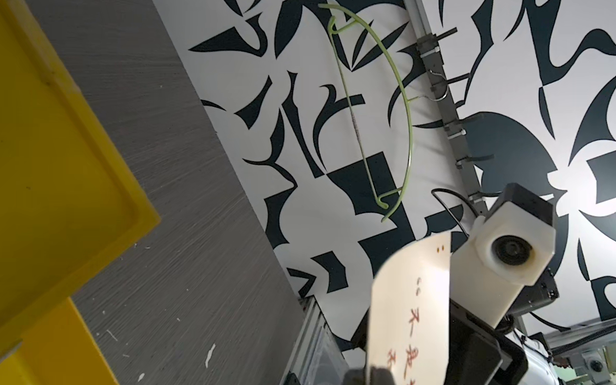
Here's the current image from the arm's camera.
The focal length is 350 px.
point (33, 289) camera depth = 15 centimeters.
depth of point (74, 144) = 19 centimeters.
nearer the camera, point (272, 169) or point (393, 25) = Point (393, 25).
